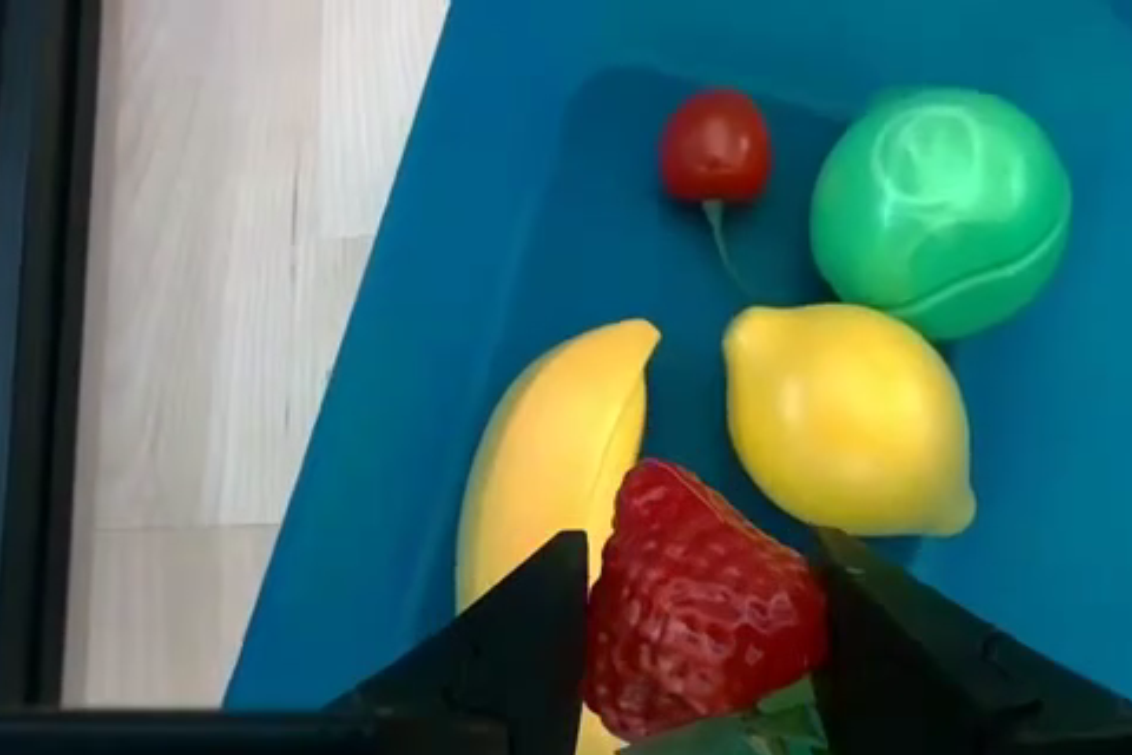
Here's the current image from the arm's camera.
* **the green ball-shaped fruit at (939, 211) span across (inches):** 1.9
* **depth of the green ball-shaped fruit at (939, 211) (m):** 0.140
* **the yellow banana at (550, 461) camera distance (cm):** 14.0
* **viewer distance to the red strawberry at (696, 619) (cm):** 8.6
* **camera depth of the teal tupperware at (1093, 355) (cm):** 18.2
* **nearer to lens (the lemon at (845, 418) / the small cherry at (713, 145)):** lemon
